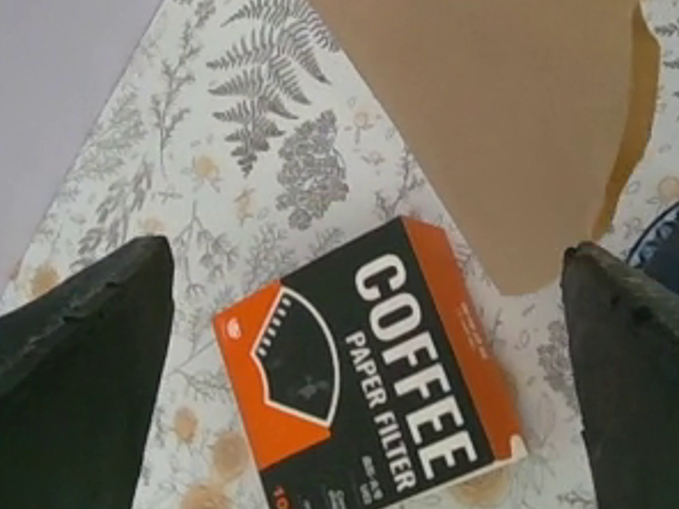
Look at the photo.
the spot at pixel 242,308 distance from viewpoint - 0.502 metres
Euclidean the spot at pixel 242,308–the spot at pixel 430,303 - 0.113 metres
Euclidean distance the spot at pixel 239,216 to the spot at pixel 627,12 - 0.474 metres
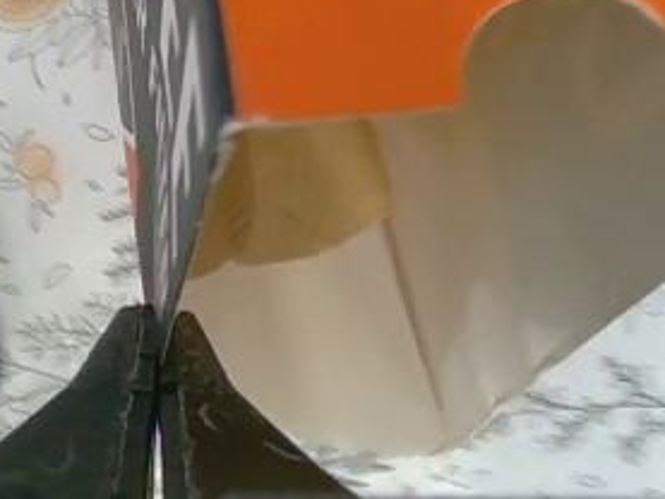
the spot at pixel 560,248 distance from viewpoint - 0.138 metres
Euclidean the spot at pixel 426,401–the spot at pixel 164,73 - 0.113 metres
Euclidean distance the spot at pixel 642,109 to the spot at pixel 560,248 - 0.030 metres
